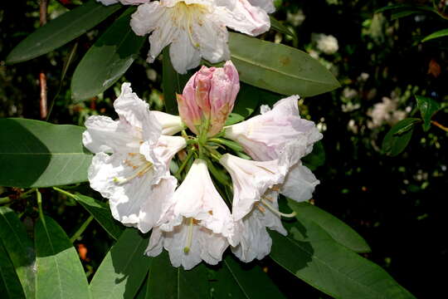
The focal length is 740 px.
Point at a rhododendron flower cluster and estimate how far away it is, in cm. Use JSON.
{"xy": [201, 169], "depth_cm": 35.5}
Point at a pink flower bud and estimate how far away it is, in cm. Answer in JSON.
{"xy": [209, 98], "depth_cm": 34.6}
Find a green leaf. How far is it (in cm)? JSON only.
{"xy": [279, 67], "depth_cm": 39.8}
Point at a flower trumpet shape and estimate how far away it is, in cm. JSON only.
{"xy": [131, 161], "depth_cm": 36.0}
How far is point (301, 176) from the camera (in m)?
0.381
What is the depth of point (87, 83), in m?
0.386
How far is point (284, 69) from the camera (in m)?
0.396
